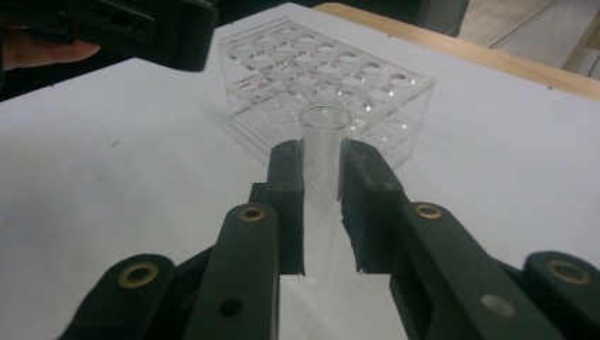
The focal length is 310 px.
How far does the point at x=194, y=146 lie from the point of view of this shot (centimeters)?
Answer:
about 27.3 cm
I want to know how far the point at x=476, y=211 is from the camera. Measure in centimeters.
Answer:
about 21.9 cm
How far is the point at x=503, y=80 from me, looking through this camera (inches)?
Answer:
about 13.4 in
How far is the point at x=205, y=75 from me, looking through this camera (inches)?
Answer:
about 14.1 in
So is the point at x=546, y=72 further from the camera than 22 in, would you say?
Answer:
no
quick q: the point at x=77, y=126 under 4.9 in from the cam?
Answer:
no
